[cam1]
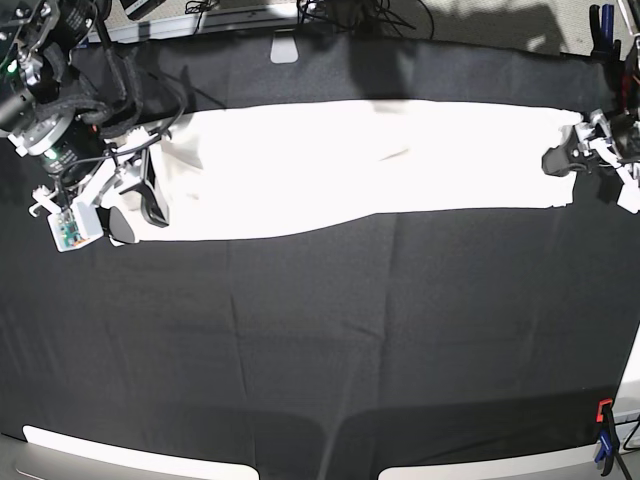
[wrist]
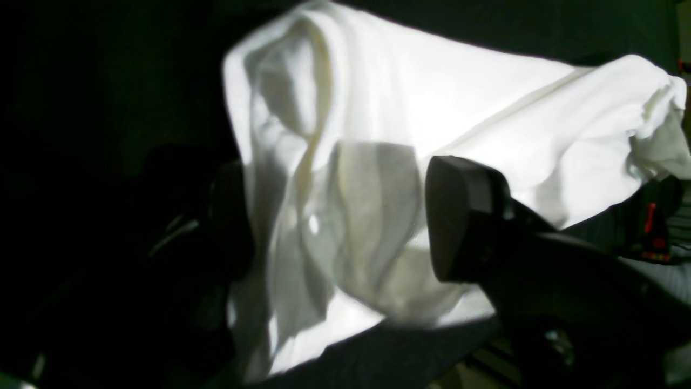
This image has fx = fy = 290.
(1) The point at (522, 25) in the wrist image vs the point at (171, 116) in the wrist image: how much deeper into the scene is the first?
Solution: ~9.6 centimetres.
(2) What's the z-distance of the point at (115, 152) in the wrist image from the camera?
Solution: ~9.2 centimetres.
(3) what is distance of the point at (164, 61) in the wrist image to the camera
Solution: ~9.4 centimetres.
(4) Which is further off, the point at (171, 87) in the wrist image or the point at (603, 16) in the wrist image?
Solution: The point at (603, 16) in the wrist image.
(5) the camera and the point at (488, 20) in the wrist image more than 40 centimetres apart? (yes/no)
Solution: No.
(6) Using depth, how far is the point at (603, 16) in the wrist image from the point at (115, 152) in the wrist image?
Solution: ~37.8 centimetres.
